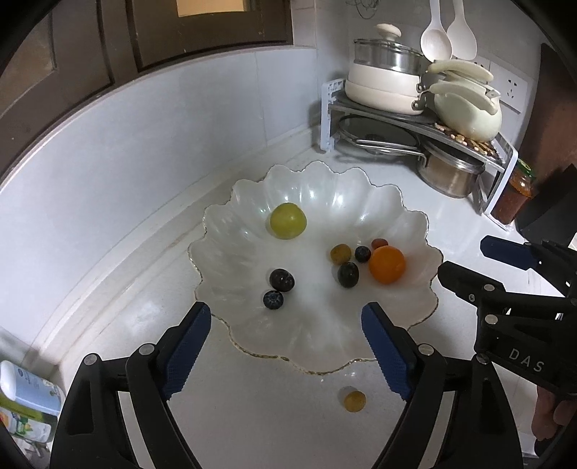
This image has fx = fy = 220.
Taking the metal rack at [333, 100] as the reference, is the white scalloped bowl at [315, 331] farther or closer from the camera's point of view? Closer
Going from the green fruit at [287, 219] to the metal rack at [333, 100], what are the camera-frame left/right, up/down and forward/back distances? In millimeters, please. Right: 95 mm / up: 264 mm / forward: 104 mm
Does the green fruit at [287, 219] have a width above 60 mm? No
